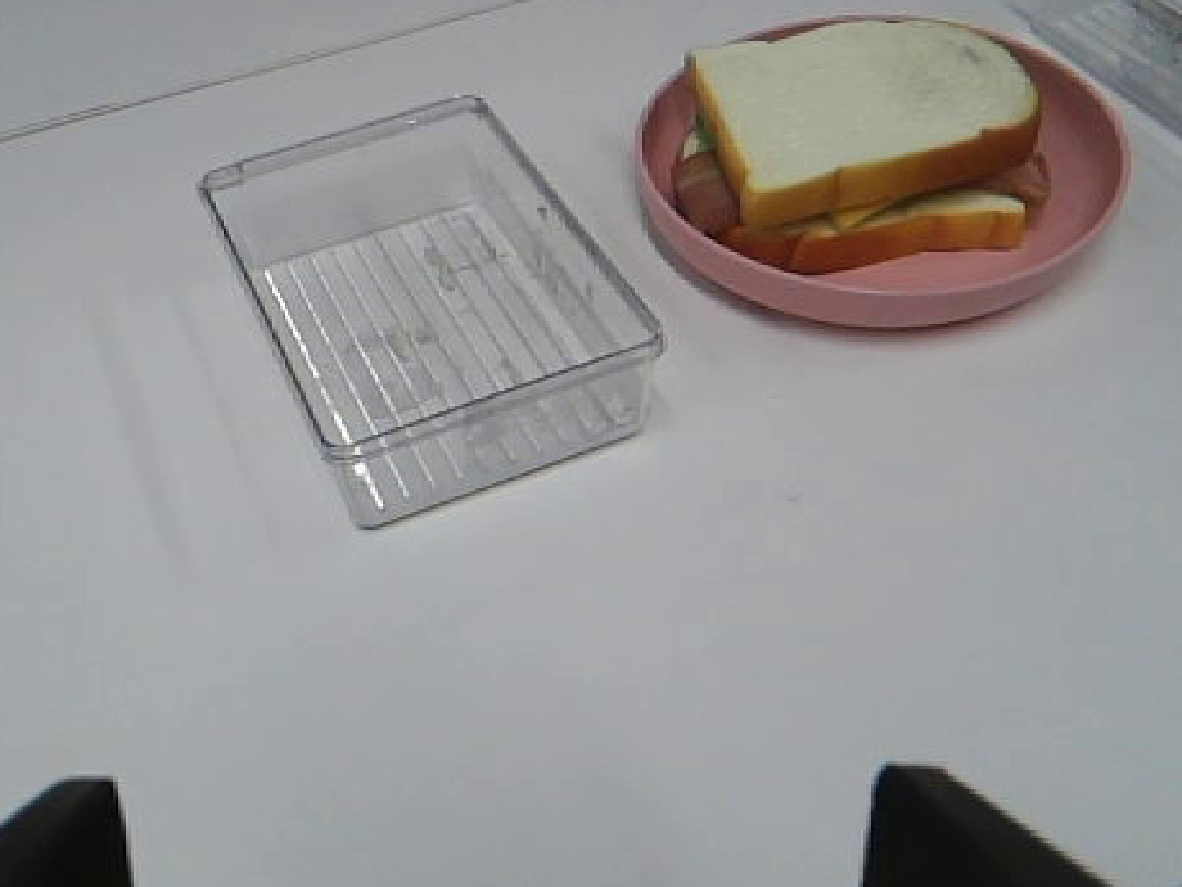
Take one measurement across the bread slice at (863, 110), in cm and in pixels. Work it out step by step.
Real size ≈ 13.3 cm
Opposite edges: (717, 141), (1026, 77)
Size in the image = √((1026 - 717)² + (141 - 77)²) = 316 px
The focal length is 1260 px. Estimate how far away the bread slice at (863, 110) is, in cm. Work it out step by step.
Distance = focal length · real size / size in the image = 1260 · 13.3 / 316 = 53.0 cm
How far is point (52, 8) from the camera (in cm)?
75.6
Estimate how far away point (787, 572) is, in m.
0.449
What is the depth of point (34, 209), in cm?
62.6
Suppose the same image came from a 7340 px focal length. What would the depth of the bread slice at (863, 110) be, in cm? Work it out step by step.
Distance = focal length · real size / size in the image = 7340 · 13.3 / 316 = 308.9 cm
